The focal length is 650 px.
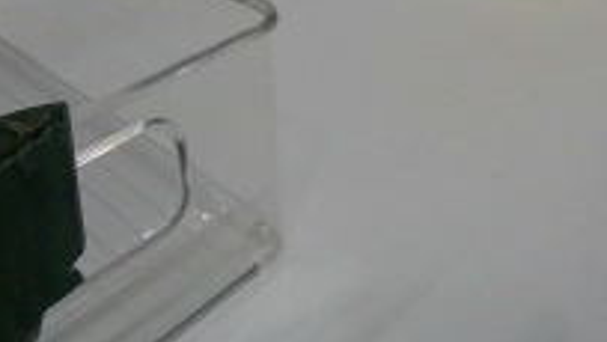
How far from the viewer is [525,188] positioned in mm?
220

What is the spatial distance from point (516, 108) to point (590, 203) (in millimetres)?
56

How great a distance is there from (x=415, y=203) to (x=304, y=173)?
0.040 metres

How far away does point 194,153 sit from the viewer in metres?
0.156

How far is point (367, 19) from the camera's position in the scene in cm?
31.4

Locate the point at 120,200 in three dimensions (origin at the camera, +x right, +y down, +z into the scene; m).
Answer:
(-0.044, 0.007, 0.160)

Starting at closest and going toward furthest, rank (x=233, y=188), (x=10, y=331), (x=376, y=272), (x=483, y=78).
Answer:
(x=10, y=331) → (x=233, y=188) → (x=376, y=272) → (x=483, y=78)

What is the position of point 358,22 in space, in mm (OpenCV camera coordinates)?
(27, -73, 312)

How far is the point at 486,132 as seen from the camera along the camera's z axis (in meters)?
0.244

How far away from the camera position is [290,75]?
0.906 feet

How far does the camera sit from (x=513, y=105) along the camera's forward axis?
0.256 metres

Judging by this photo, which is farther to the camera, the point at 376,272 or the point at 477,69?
the point at 477,69

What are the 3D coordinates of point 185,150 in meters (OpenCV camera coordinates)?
(-0.027, -0.005, 0.150)

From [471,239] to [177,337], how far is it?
0.092 meters

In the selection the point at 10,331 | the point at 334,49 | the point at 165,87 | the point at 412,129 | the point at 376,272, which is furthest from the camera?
the point at 334,49

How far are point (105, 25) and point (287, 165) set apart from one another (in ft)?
0.259

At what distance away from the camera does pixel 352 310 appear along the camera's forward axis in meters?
0.184

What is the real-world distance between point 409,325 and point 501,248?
42 millimetres

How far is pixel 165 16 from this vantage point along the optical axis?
191 millimetres

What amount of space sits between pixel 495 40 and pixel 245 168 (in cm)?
17.6

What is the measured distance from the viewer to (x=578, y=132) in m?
0.243

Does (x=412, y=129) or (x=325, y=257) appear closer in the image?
(x=325, y=257)

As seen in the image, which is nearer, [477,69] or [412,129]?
[412,129]
